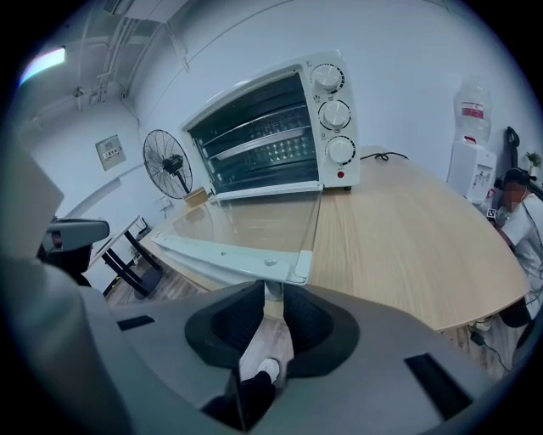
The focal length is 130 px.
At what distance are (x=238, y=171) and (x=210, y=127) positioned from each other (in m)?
0.15

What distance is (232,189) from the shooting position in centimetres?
37.9

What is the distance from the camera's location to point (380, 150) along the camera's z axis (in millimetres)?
505

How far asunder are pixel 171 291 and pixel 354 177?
1700 mm

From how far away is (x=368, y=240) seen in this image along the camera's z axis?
14.7 cm

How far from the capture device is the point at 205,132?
0.30 meters

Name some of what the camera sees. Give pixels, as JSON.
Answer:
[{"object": "door handle", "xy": [272, 290]}]

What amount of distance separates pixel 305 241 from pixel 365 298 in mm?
104

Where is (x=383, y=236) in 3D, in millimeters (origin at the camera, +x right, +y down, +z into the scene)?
(150, 25, 142)

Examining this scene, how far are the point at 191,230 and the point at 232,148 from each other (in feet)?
0.79

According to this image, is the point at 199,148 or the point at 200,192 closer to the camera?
the point at 199,148

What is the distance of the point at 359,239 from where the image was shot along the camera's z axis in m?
0.15

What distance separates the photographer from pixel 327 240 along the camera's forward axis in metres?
0.17

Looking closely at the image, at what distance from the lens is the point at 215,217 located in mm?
332

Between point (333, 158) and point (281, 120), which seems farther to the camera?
point (281, 120)

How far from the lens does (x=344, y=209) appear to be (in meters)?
0.21

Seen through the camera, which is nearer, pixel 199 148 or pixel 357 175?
pixel 357 175

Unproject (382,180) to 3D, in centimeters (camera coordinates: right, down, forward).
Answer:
(27.7, -9.7, 26.2)
